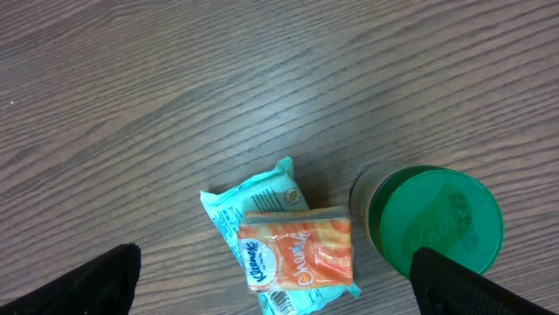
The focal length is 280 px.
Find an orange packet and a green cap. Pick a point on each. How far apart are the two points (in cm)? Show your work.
Orange packet: at (293, 243), depth: about 18.7 cm
Green cap: at (441, 213), depth: about 15.2 cm
Offset in the image plane: about 8.2 cm
Depth offset = 18.7 - 15.2 = 3.5 cm
Total distance = sqrt(offset in the image plane^2 + depth offset^2) = sqrt(8.2^2 + 3.5^2) = 8.9 cm
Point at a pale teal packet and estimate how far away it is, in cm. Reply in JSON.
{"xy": [268, 192], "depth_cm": 20.8}
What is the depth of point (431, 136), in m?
0.23
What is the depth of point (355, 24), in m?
0.23
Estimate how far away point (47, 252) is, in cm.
25.4
